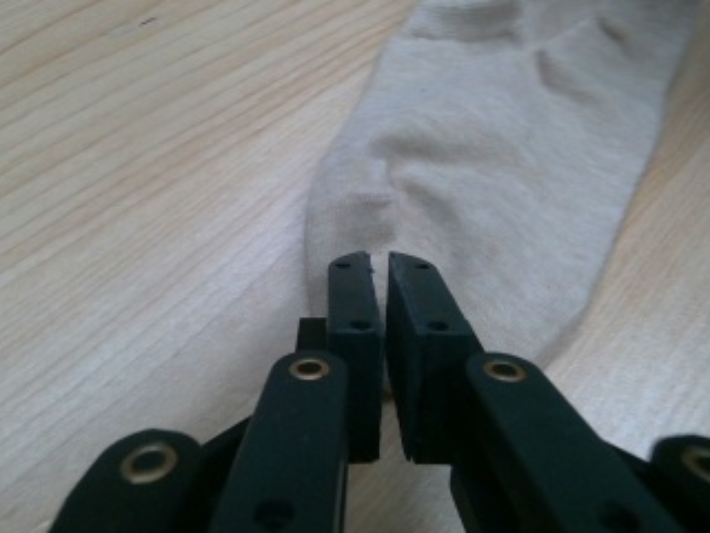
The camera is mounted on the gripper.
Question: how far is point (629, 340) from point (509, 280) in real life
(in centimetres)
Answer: 3.4cm

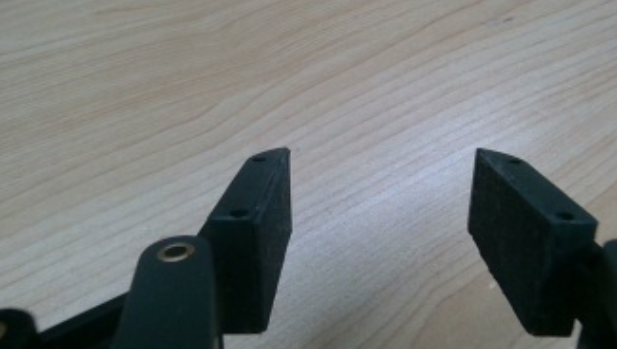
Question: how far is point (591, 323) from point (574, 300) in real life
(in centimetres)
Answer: 0.6cm

